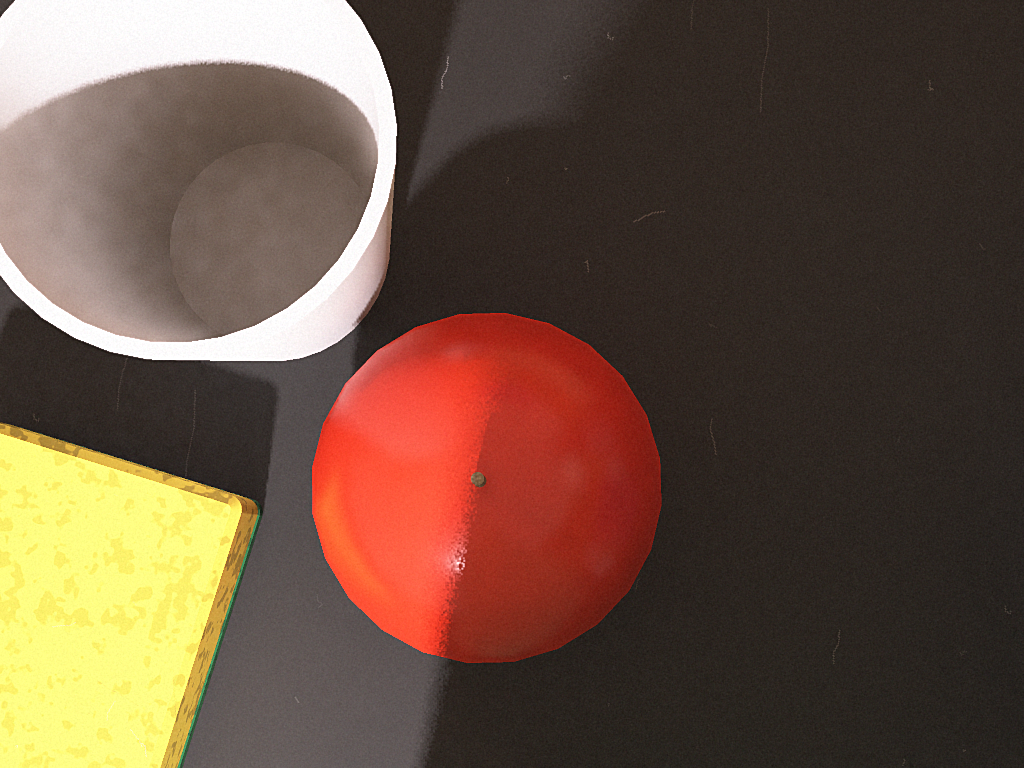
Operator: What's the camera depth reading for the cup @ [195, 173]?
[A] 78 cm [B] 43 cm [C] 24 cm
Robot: B
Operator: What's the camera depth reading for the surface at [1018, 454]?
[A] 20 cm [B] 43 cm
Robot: B
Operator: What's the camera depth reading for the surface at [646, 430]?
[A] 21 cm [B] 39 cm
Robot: B
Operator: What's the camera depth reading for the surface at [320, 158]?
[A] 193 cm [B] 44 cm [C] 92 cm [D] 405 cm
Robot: B
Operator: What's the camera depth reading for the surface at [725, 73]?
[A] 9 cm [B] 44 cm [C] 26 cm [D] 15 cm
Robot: B
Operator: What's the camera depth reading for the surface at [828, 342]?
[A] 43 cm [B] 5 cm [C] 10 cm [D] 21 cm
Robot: A
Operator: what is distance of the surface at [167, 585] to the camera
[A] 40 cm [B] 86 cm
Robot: A
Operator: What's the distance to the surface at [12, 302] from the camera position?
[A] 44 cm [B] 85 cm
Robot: A
